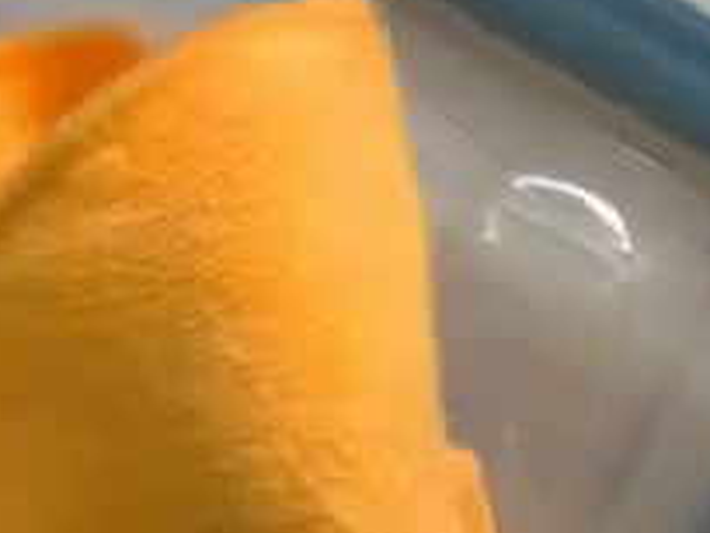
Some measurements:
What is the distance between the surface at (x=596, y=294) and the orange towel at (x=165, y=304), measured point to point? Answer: 190 millimeters
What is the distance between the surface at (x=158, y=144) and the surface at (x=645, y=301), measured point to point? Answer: 194 millimeters
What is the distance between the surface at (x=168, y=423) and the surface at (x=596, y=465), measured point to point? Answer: 184 millimeters
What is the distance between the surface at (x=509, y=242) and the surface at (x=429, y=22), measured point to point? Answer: 59 millimeters
